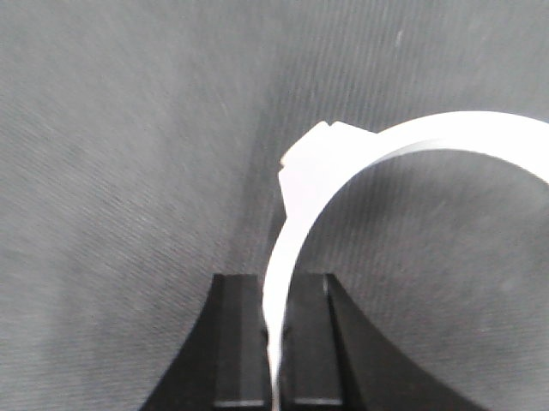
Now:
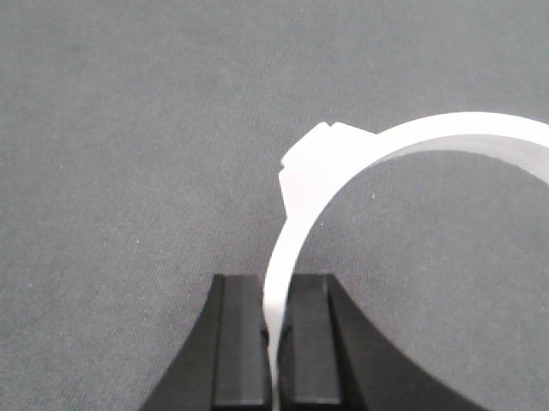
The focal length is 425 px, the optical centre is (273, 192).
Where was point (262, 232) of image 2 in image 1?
[256, 63]
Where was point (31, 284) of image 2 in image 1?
out of view
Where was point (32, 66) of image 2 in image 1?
out of view
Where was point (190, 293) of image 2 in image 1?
[104, 203]
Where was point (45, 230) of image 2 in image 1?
out of view
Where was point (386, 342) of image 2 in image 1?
on the gripper
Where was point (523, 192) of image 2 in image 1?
out of view
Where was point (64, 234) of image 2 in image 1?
out of view
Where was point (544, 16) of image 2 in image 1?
out of view
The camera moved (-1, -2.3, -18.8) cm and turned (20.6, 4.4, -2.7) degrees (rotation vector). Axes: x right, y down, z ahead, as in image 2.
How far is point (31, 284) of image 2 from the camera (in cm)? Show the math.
In image 1: out of view, so can't triangulate
Estimated depth ≈ 31.7 cm
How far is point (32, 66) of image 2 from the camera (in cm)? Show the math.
In image 1: out of view, so can't triangulate
Estimated depth ≈ 41.3 cm
